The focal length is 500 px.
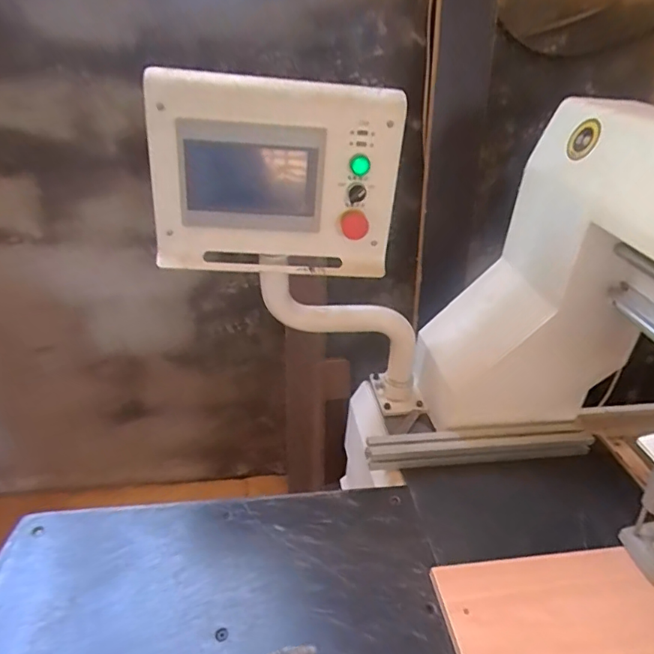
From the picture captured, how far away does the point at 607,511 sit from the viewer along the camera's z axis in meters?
0.788

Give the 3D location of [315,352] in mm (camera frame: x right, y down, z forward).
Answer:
(-35, 77, 1494)

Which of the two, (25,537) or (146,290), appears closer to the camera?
(25,537)

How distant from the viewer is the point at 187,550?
2.262 ft

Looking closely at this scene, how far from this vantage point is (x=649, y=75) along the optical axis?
3.985 ft

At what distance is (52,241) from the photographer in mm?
1142

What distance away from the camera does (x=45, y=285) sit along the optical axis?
1187 mm

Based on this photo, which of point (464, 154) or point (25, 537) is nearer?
point (25, 537)

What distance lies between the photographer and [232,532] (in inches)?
28.30

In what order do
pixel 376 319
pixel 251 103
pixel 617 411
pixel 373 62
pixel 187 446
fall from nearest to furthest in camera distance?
pixel 251 103
pixel 376 319
pixel 373 62
pixel 617 411
pixel 187 446

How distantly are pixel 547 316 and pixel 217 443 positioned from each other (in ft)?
3.924

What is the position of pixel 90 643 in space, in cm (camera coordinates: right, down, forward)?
(-27.6, 36.9, 58.6)

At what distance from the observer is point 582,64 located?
3.909 ft

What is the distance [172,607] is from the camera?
624 millimetres

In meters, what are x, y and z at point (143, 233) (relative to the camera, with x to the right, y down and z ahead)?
(-0.423, -0.215, 1.157)

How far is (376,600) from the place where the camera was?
2.151 ft

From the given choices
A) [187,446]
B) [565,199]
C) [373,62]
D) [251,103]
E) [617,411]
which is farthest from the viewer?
[187,446]

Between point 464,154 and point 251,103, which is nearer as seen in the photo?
point 251,103

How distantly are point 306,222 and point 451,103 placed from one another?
0.583 m

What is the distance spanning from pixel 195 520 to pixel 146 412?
0.906 m

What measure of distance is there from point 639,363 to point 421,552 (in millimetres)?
1456

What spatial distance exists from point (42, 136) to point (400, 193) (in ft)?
2.614

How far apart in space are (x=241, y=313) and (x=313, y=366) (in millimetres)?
287
